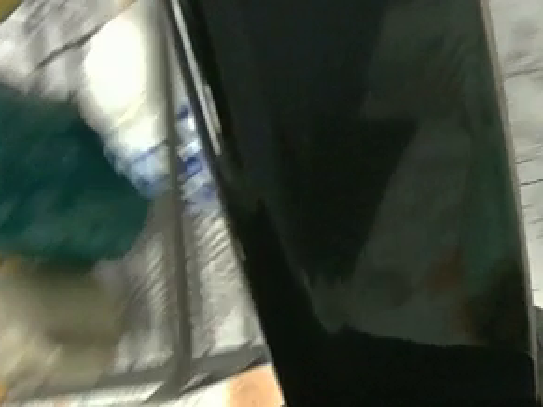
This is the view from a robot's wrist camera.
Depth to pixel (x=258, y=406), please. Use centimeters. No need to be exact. Estimated at 41 cm.
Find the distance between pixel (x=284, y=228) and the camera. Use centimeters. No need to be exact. Maybe 7 cm.
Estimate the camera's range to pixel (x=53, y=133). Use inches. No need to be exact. 16 in from the camera.
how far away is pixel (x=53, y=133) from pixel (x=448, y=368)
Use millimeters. Just about 353 mm.
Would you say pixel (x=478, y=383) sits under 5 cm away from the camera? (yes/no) No
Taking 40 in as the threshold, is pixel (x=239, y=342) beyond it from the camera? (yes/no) No
